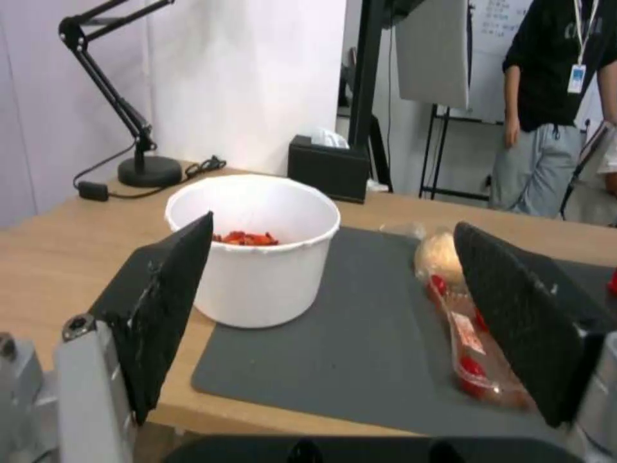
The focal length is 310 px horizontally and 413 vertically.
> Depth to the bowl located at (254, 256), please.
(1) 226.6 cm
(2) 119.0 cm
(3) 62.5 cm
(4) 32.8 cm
4
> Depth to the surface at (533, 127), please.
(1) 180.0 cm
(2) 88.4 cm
1
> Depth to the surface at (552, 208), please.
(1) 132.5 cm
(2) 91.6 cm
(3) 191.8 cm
3
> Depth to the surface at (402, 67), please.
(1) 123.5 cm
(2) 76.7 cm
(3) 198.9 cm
3
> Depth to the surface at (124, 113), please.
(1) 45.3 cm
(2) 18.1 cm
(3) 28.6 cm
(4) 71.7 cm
4
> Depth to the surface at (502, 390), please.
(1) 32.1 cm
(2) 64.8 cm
1
